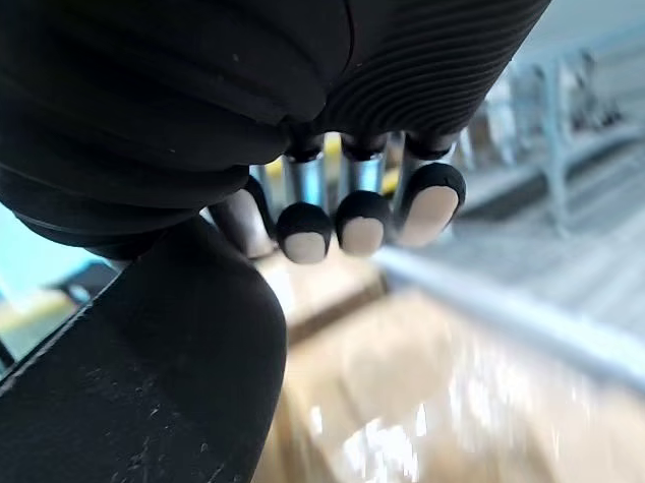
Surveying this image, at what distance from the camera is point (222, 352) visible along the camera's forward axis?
0.078m

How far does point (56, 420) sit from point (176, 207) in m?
0.048

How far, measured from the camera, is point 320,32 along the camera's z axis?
0.169ft

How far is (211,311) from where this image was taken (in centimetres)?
7.8

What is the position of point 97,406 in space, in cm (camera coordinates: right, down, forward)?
(-4.8, 3.5, 6.2)

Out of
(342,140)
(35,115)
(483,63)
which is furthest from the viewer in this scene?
(342,140)

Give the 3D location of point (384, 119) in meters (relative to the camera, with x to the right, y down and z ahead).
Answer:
(0.016, -0.032, 0.082)

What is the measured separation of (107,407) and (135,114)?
0.199ft

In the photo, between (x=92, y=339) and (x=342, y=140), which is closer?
(x=92, y=339)

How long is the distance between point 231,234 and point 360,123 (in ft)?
0.202

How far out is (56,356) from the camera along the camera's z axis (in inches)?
2.39

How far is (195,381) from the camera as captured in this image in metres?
0.073

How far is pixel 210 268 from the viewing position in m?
0.083

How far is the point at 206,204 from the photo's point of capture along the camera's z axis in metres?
0.070

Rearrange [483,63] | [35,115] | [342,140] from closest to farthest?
1. [35,115]
2. [483,63]
3. [342,140]

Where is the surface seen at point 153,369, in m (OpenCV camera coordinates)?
(-0.038, 0.029, 0.067)

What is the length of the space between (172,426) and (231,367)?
0.018 m

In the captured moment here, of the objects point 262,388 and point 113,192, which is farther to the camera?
point 262,388

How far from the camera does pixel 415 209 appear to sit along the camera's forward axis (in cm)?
11.4

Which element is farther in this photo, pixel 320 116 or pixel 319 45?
pixel 320 116

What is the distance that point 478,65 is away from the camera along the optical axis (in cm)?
6.9

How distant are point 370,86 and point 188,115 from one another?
0.042 meters

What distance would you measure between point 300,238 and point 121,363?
67 mm
